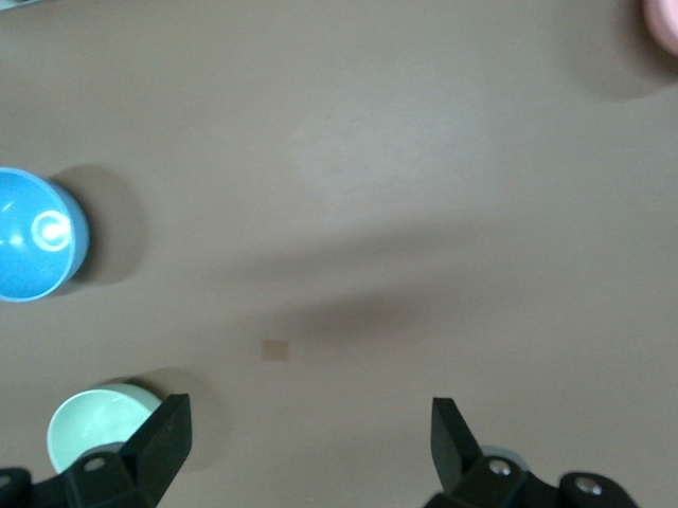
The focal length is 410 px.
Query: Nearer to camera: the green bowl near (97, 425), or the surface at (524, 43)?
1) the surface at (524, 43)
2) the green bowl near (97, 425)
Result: 1)
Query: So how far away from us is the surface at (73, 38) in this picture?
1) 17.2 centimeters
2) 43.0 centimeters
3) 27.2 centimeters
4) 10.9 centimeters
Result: 2)
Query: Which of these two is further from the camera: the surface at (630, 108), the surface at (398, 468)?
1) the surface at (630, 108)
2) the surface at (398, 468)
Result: 2)
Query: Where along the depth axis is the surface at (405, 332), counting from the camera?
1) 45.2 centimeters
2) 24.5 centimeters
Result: 1)
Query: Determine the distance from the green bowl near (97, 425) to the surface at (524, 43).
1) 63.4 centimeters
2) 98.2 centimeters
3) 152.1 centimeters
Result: 1)
